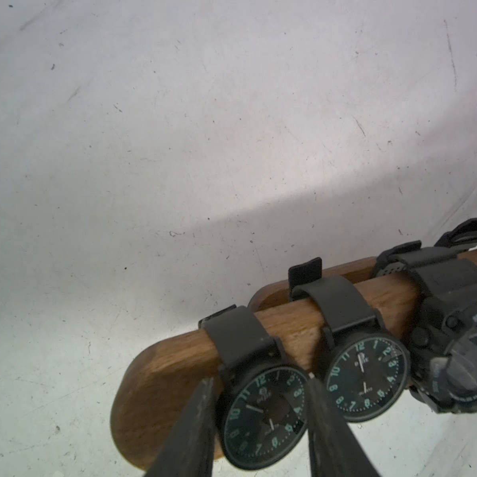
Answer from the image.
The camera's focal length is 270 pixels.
> Which way must you shift to be aligned with the twin watch at (365, 379): left or right?
right
> I need to line up with the stand at (175, 363). How far sideways?
left 28 mm
> What forward distance along the gripper's pointing direction separates the fingertips from the twin watch at (365, 379)?
approx. 7 mm
> In the gripper's own coordinates, how far up or down is the stand at (175, 363) from its approach axis?
up 7 mm
> How far is the stand at (175, 363) from me, looking through this camera?
approx. 96 mm
